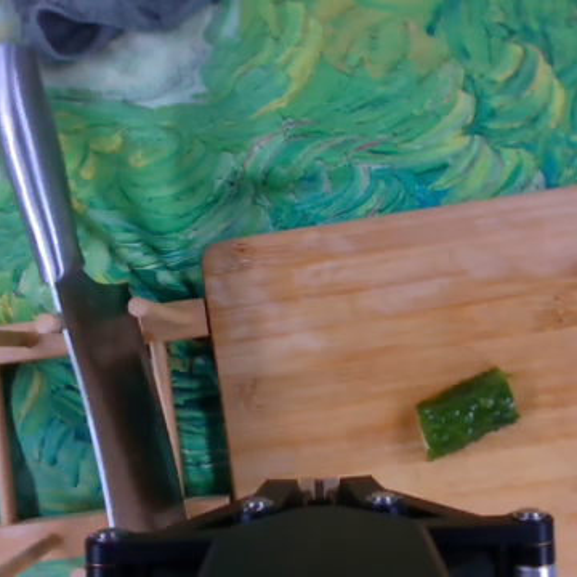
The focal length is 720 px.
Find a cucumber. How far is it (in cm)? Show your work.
Position in the image: (472, 409)
Endpoints: (422, 434), (510, 391)
Span in pixels = sqrt((510 - 422)^2 + (434 - 391)^2) = 98 px
Actual span: about 5.3 cm
Distance = focal length * actual span / span in pixels = 720 * 5.3 / 98 = 38.9 cm
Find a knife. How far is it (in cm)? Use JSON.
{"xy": [101, 330], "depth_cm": 36.4}
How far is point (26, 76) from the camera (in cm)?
34.8
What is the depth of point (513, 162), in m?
0.433
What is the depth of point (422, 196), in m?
0.432
